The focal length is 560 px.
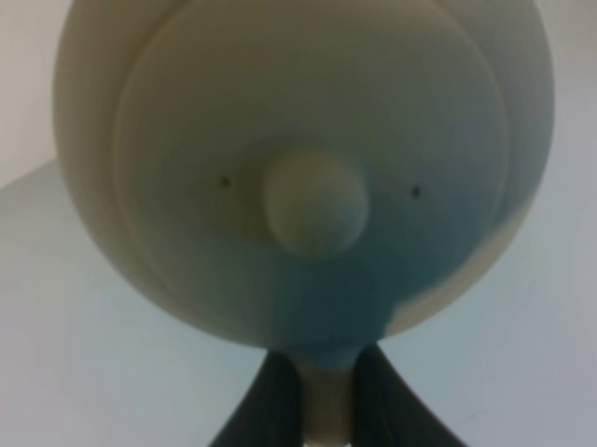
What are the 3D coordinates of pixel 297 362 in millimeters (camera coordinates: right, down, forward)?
(0, 25, 104)

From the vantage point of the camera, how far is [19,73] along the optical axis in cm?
20.8

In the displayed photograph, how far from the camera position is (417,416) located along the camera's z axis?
86mm

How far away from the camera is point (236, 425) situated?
0.085 metres

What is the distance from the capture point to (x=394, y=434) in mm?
81

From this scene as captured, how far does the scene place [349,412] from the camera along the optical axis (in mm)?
104

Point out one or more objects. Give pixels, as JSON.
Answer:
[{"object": "teapot", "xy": [308, 178]}]

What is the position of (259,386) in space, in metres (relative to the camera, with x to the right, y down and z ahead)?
(-0.006, 0.027, 0.096)

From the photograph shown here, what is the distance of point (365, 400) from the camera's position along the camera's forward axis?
0.093 metres

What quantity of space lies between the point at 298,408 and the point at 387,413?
0.060 ft

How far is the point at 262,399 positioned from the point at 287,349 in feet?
0.065

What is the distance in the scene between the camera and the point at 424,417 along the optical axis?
8.6 cm

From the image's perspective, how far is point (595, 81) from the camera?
0.247 m
